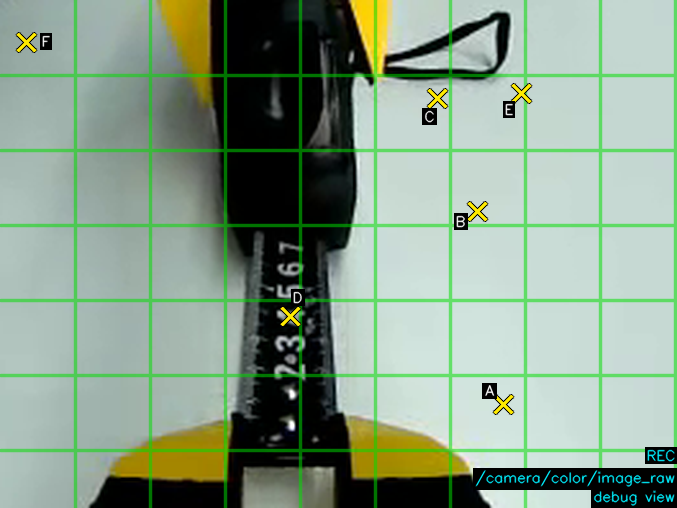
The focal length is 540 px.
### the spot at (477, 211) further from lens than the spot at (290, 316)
yes

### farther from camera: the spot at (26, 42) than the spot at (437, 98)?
yes

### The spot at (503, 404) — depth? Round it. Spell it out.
fifteen centimetres

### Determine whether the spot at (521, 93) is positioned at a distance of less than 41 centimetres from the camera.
yes

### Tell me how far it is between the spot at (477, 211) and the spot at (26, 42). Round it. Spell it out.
thirty-seven centimetres

